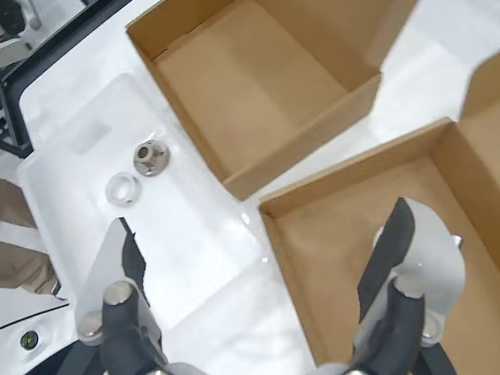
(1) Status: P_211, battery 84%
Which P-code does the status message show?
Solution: P_211
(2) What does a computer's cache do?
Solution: It keeps frequently used data close at hand so it can be accessed faster.
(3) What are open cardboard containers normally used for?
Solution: Storing or shipping items
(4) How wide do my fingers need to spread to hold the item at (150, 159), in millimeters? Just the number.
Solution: 50
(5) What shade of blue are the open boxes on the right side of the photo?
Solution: The open boxes aren't blue; they are brown.
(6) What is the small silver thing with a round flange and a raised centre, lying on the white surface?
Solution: A metal hub-like part
